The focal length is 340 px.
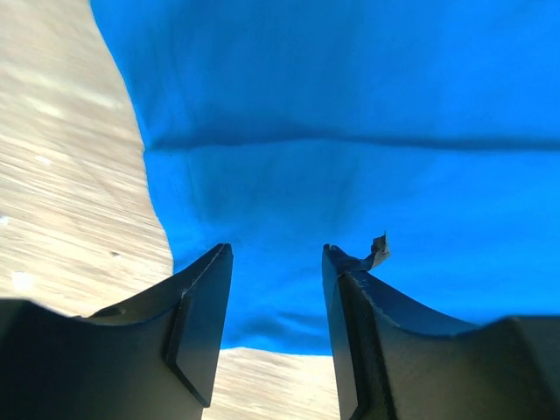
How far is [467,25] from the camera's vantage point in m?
0.117

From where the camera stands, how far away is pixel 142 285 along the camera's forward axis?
195 mm

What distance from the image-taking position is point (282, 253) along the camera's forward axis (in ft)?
0.559

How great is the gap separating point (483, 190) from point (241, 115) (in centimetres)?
10.6

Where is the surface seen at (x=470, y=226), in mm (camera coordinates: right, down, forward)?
(85, 7, 153)

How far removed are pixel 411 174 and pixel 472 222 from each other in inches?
1.46

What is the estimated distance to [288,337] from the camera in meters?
0.198

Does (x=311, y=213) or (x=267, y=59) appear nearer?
(x=267, y=59)

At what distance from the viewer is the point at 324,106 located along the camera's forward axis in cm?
13.5

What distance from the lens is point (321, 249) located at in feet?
0.550

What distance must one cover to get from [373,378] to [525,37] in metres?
0.124

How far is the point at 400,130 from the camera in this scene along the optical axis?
0.137m

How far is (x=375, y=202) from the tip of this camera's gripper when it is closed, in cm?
4.9

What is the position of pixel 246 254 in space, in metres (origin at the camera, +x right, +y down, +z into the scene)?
(-0.018, 0.022, 0.173)

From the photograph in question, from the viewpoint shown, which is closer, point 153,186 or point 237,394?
point 153,186

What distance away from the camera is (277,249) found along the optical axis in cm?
17.0

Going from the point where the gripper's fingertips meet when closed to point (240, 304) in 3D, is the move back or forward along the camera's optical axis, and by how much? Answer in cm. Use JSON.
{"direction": "forward", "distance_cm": 4.1}

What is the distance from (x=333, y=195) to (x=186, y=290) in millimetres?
84

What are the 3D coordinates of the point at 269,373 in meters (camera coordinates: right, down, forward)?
(-0.008, 0.106, 0.221)

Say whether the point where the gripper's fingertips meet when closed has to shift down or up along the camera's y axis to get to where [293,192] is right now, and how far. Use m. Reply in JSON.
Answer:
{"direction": "up", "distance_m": 0.026}

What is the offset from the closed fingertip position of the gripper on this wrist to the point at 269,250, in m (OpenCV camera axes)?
(-0.003, 0.002, 0.021)

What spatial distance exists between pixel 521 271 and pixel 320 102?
0.124 m

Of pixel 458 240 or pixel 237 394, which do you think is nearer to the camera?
pixel 458 240

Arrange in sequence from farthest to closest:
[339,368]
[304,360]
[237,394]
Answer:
[237,394] → [304,360] → [339,368]

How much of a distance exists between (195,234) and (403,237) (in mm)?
100

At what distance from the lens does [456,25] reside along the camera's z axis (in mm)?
118

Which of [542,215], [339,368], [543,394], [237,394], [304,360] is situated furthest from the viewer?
[237,394]
